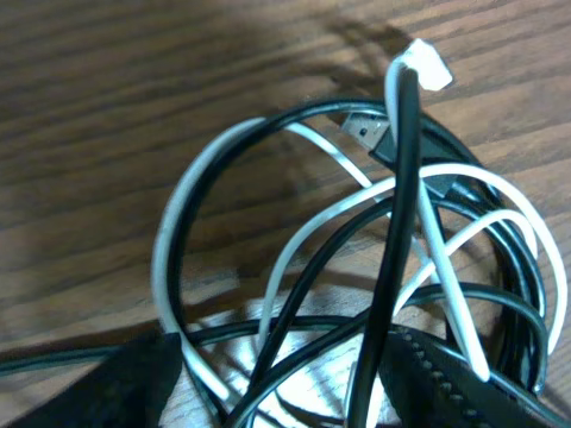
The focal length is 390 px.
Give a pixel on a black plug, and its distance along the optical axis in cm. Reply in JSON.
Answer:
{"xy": [369, 126], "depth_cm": 12.9}

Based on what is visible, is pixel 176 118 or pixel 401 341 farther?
pixel 176 118

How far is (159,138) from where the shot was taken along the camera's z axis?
11.8 cm

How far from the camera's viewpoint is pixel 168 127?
0.118m

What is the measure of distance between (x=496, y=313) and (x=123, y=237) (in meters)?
0.138

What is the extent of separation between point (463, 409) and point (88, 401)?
61 mm

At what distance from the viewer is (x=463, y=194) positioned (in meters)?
0.125

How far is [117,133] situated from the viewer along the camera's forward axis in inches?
4.54

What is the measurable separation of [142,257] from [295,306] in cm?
5.0

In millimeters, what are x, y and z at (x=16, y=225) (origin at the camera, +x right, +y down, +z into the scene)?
(-79, 3, 111)

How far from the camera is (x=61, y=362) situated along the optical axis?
11.5cm

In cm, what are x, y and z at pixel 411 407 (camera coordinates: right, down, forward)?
(2.8, 4.3, 8.5)

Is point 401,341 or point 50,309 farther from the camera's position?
point 50,309

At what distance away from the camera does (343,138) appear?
0.429 ft

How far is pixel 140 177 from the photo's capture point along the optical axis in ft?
0.386

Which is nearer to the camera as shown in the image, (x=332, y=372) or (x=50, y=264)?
(x=50, y=264)

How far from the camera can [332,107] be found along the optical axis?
4.88 inches

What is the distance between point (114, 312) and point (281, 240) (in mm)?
57
